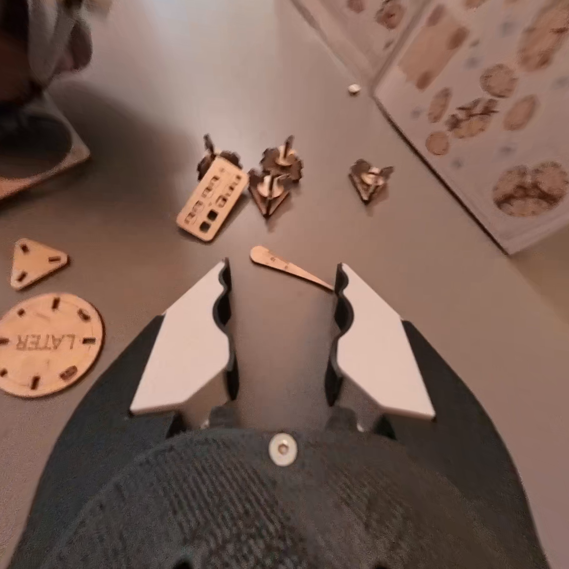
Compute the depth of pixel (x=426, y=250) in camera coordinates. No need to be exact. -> 18 cm
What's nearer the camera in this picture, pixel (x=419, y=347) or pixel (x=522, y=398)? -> pixel (x=419, y=347)
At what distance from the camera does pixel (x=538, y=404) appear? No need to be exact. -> 16 cm
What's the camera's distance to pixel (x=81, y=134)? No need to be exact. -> 17 cm
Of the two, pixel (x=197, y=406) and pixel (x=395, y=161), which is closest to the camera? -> pixel (x=197, y=406)
